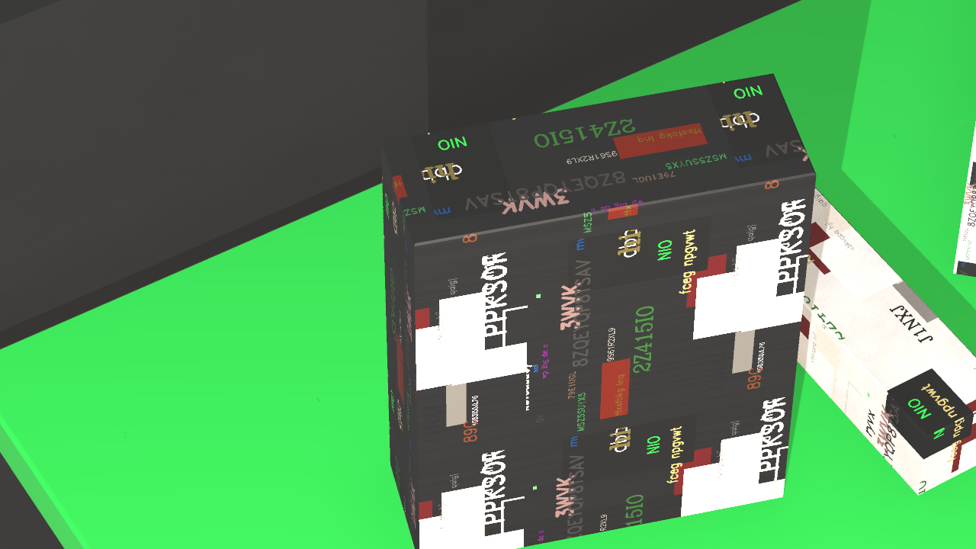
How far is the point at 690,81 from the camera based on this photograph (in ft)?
5.597

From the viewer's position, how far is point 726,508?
1531mm

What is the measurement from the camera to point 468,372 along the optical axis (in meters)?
1.421

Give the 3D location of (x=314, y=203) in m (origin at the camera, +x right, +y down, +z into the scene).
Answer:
(-0.083, -0.034, 1.692)

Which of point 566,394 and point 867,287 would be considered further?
point 867,287

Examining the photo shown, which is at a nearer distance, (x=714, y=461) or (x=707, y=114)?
(x=707, y=114)

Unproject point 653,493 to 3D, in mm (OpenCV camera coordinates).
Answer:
(70, 93, 1510)

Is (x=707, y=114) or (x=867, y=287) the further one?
(x=867, y=287)

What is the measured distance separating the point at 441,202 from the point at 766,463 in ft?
0.737

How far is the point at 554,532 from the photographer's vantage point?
1.514 meters

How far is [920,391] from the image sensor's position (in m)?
1.523

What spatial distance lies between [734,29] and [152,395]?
1.172 feet

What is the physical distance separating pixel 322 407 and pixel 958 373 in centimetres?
27.9

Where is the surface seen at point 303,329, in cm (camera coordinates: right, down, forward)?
(-8.3, 2.5, 159.9)

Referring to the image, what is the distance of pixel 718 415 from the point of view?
4.861 ft

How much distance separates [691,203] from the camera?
1.379 m

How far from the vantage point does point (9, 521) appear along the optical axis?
1.727 m

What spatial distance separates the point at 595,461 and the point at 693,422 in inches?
1.73

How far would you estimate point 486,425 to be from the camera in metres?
1.449

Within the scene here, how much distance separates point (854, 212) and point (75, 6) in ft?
1.250

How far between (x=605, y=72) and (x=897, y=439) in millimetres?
301
